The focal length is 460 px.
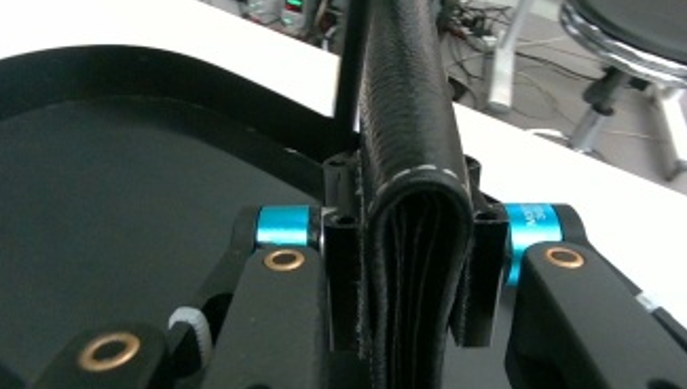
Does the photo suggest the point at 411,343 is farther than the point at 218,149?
No

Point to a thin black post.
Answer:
(358,47)

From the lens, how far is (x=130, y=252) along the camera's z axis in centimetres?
18.4

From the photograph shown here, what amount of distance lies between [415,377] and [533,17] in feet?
6.999

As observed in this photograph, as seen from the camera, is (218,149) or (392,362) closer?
(392,362)

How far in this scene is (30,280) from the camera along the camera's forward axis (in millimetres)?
171

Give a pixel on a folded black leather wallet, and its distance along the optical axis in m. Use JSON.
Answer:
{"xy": [411, 174], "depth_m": 0.074}

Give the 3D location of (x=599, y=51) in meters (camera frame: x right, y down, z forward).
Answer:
(0.430, -0.239, 0.762)

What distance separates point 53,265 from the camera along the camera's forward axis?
17.6cm

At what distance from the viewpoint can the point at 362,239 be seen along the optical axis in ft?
0.276

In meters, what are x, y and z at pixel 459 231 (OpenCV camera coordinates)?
(0.020, 0.006, 0.078)

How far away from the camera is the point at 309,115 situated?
21.0cm

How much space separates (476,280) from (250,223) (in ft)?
0.155

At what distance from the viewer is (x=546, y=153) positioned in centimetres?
30.2

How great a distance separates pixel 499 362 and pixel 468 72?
1536 millimetres

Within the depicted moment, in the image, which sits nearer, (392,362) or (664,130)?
(392,362)

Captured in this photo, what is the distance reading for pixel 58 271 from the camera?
0.174 meters

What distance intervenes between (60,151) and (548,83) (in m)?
1.680

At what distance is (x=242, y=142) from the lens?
0.755 ft
